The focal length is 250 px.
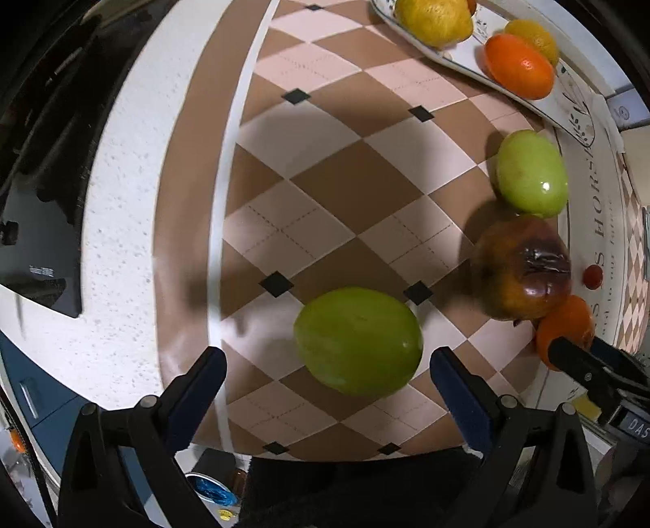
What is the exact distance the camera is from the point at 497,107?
136 millimetres

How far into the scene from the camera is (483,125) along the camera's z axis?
137 millimetres

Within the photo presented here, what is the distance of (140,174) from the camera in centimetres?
12.8

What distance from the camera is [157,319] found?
0.449ft

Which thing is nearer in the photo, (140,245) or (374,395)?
(374,395)

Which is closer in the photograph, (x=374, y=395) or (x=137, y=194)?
(x=374, y=395)

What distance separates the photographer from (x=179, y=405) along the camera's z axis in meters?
0.065

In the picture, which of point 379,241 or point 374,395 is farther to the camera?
point 379,241

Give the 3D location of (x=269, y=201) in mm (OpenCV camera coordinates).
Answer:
(-32, -43, 135)

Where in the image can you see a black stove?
(36,202)

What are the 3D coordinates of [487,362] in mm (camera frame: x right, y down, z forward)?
(122, 66, 152)

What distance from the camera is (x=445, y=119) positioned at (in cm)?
13.5

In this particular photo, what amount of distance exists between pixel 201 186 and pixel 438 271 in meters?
0.156

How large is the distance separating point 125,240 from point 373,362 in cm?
17.5

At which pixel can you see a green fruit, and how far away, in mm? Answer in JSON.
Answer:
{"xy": [358, 341], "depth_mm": 97}

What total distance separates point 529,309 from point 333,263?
11.1 centimetres

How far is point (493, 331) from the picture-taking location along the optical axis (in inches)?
5.90

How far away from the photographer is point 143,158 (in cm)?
12.7

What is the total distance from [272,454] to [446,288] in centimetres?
17.2
